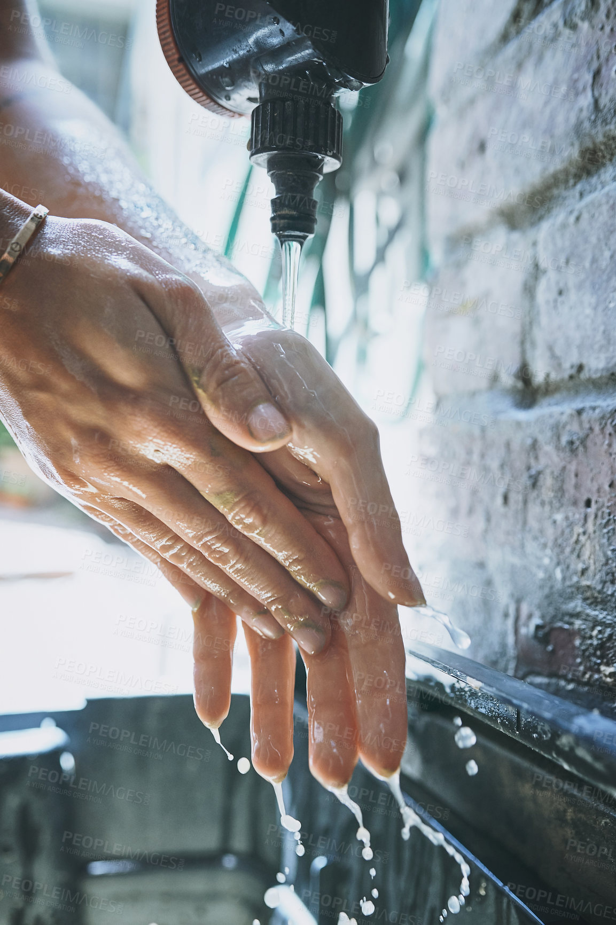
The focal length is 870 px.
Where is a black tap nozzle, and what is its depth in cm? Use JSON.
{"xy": [296, 158], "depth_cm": 29.9}
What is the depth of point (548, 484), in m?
0.397
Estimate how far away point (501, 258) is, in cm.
43.4
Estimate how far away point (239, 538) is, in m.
0.351
